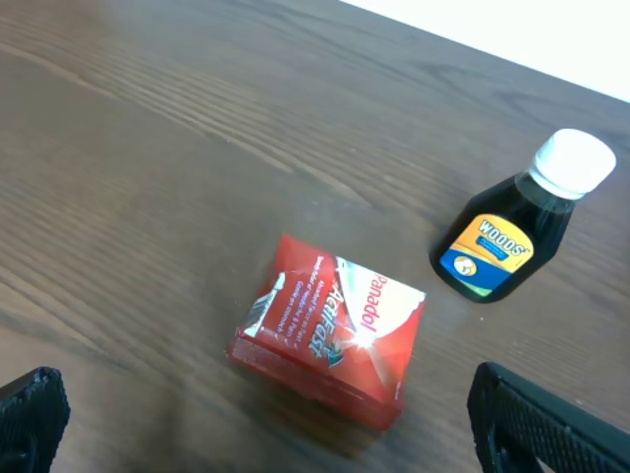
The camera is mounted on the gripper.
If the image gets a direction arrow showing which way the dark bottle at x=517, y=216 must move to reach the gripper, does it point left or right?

left

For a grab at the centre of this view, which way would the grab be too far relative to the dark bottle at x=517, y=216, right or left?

left

